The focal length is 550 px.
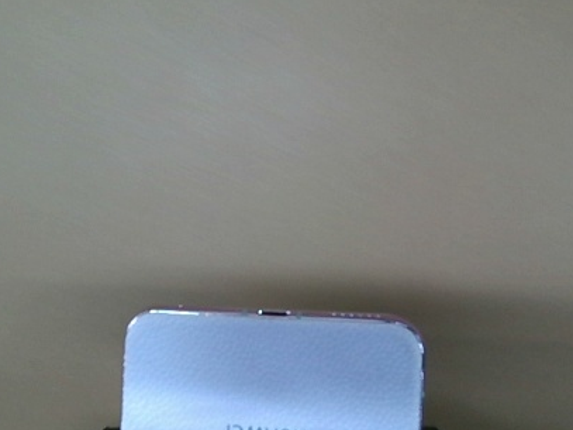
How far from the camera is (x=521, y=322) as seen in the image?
0.688 ft

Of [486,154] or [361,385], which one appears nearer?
[361,385]

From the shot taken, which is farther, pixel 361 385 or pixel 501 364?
pixel 501 364

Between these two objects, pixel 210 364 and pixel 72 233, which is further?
pixel 72 233

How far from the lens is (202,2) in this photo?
20.6cm

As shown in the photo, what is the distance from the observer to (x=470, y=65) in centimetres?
20.6

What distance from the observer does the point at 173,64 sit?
8.13 inches

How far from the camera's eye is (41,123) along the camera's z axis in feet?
0.68

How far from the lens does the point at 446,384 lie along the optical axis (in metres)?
0.21

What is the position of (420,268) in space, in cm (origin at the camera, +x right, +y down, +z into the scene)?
(5.2, 2.1, 20.9)

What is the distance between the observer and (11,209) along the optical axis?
209 millimetres

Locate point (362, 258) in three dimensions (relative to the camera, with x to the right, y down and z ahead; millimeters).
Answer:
(29, 17, 209)

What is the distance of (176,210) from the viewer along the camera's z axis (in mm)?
209

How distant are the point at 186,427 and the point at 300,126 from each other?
0.12 metres

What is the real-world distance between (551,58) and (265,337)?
0.16 meters

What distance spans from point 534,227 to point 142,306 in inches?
6.08

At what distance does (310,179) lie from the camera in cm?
20.8

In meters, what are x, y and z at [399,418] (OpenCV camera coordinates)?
(0.027, 0.048, 0.127)

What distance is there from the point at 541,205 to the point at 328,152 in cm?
8.5

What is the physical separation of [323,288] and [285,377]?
3.22 inches

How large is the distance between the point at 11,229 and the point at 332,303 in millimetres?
126
